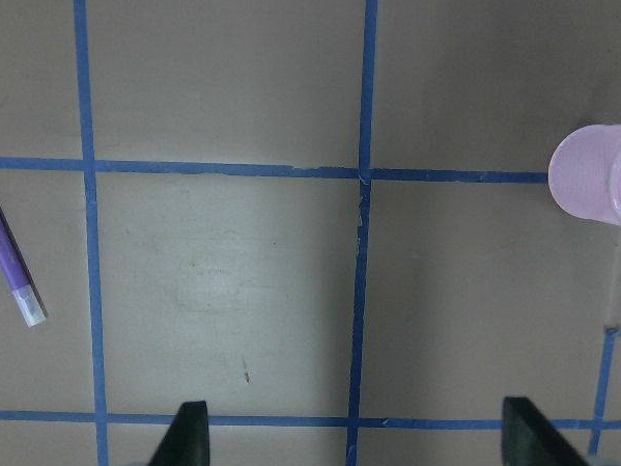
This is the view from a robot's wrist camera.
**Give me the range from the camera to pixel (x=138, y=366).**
About 45.5 cm.

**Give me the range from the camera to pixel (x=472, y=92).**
About 41.3 cm.

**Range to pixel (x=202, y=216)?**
About 43.0 cm.

